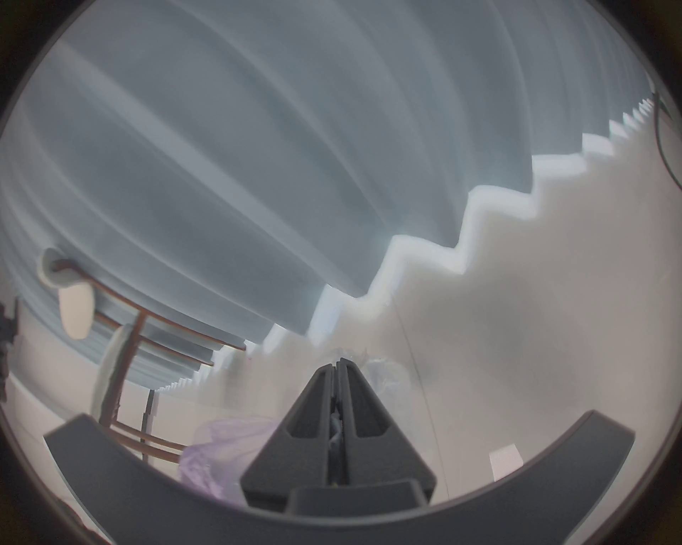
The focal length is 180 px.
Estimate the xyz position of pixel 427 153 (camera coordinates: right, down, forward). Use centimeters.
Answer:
(10.1, -13.9, 17.6)

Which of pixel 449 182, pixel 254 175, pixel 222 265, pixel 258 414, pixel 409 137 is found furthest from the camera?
pixel 258 414

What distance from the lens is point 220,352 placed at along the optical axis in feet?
2.40

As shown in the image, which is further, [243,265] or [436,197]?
[243,265]

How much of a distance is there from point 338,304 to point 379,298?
11.4 centimetres

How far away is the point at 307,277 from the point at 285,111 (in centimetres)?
32.8

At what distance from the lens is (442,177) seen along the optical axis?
0.21 meters

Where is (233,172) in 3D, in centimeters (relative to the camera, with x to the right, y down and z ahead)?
(-12.4, -11.8, 17.8)

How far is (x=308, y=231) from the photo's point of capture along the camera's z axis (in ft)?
0.84

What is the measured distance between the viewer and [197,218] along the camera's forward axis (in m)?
0.26

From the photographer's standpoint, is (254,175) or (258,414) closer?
(254,175)

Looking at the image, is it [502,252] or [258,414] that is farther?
[258,414]

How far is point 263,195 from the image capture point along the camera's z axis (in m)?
0.21

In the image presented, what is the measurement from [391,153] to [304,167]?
0.12 m

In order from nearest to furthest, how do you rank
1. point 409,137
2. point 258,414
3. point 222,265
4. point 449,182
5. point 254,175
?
point 409,137, point 254,175, point 449,182, point 222,265, point 258,414

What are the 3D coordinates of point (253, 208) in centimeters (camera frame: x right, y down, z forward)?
(-10.7, -8.0, 20.5)

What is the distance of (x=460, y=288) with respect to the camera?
0.27 metres

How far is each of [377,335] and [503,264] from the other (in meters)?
0.26

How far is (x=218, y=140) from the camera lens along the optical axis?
158mm

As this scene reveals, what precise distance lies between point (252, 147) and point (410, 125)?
18.2cm

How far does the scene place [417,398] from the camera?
0.769 ft

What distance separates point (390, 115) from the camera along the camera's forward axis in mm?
144

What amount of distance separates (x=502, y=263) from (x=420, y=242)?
16.2cm
